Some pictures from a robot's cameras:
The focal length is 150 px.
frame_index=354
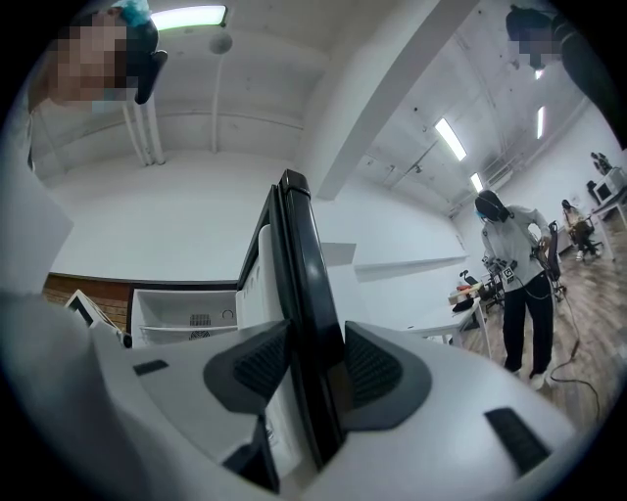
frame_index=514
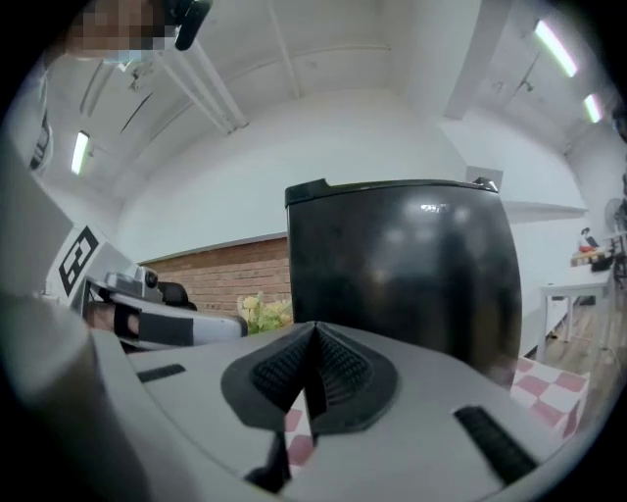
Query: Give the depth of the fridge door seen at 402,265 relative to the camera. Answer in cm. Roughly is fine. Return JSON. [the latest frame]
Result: {"result_cm": 17}
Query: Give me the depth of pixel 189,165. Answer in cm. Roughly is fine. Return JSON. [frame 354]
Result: {"result_cm": 125}
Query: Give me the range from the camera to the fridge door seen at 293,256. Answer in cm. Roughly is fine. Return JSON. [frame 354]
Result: {"result_cm": 11}
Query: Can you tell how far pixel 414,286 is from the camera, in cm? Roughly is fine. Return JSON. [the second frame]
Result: {"result_cm": 16}
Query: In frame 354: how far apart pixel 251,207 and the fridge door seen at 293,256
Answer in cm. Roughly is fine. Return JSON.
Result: {"result_cm": 142}
